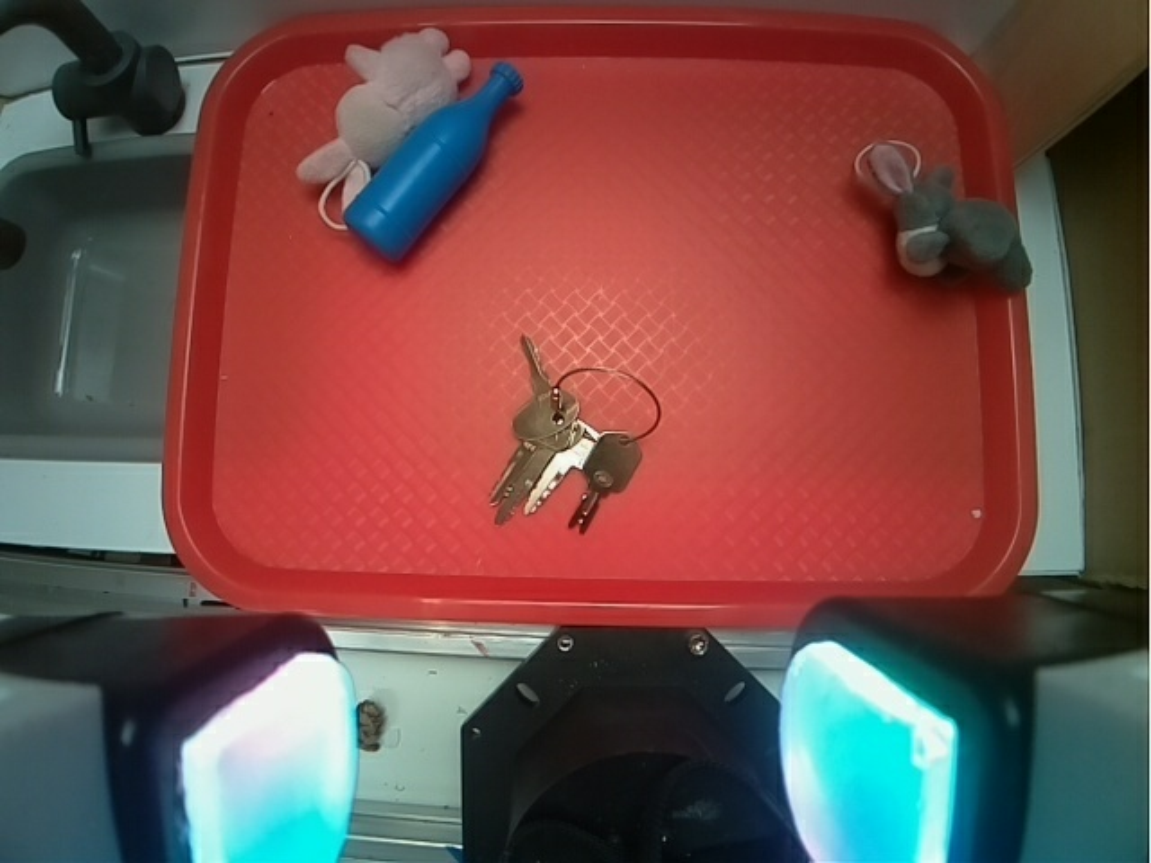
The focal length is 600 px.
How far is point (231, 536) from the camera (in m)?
0.297
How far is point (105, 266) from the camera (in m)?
0.348
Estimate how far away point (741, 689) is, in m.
0.269
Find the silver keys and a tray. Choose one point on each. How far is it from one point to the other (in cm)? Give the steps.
Silver keys: at (567, 452), depth ~ 29.2 cm
Tray: at (272, 538), depth ~ 29.5 cm
Difference in the image plane ~ 15.5 cm
Depth difference = 29.5 - 29.2 = 0.3 cm
Distance = sqrt(difference in the image plane**2 + depth difference**2) = sqrt(15.5**2 + 0.3**2) = 15.5 cm
